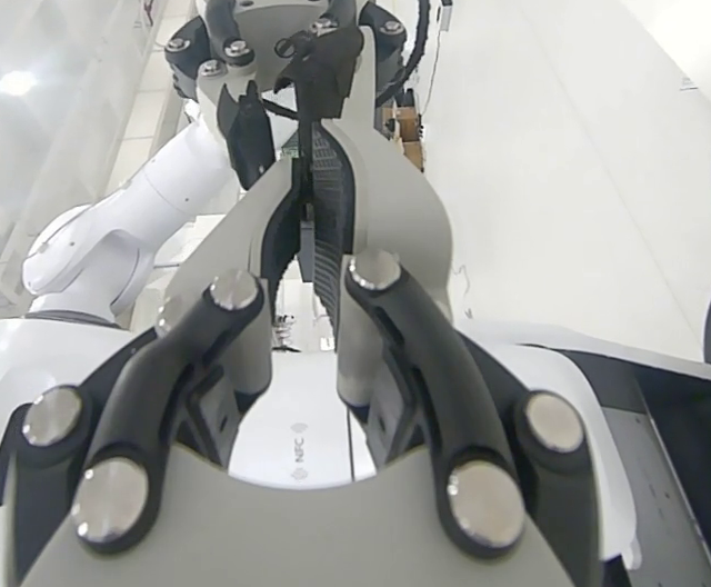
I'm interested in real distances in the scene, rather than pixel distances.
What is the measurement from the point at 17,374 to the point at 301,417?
24.5 centimetres

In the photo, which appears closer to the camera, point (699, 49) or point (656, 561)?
point (699, 49)

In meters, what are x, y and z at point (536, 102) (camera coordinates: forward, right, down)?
(2.163, 0.813, -0.863)

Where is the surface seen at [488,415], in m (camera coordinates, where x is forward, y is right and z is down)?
(0.077, 0.017, 0.015)

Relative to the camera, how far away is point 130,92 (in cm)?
573.4

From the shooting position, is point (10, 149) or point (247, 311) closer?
point (247, 311)

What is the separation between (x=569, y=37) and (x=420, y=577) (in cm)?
213.7

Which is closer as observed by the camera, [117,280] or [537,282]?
[117,280]

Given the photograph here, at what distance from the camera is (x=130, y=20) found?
550.9 centimetres

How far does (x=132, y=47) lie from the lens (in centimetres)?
561.4

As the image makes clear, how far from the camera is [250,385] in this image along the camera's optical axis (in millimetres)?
96

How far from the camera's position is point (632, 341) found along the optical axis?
1.757m

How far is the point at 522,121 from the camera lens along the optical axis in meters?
2.334

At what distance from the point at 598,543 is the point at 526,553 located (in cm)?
1.3

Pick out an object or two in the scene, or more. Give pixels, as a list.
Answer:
- zip tie (314, 116)

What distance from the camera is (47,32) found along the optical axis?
440.8 centimetres

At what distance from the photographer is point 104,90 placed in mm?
5313

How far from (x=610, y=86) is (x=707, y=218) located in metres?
0.557
